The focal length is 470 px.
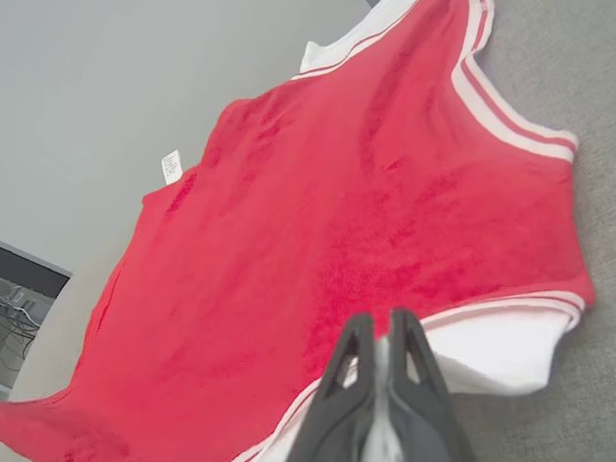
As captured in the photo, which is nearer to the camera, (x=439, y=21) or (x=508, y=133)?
(x=508, y=133)

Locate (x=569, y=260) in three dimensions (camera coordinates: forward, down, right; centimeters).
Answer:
(15.2, 1.0, 9.1)

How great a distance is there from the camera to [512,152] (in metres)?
0.190

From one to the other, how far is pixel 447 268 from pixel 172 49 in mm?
711

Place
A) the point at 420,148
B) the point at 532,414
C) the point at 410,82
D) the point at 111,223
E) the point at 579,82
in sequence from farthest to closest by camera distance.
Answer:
the point at 111,223 > the point at 410,82 > the point at 420,148 > the point at 579,82 > the point at 532,414

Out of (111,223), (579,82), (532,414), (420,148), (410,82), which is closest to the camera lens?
(532,414)

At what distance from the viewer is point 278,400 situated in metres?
0.221

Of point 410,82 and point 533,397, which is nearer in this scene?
point 533,397

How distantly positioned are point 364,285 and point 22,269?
1.539m

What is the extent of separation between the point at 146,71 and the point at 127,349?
1.837 feet

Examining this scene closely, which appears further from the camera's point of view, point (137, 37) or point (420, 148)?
point (137, 37)

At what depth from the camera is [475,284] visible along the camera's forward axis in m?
0.169

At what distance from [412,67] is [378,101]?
0.094 ft

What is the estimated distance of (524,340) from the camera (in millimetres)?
140

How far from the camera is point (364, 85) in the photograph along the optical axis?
0.979 ft

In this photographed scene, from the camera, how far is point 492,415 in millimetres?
153

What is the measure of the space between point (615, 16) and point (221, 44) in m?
0.653

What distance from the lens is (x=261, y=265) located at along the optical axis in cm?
29.0

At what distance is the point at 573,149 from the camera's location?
0.576 feet

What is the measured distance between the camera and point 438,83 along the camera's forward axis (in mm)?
255

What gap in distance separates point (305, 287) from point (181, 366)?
11.4 cm

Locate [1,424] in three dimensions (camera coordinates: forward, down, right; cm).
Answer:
(31.5, 12.6, -19.7)

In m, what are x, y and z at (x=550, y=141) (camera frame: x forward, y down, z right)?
(0.183, -0.037, 0.098)
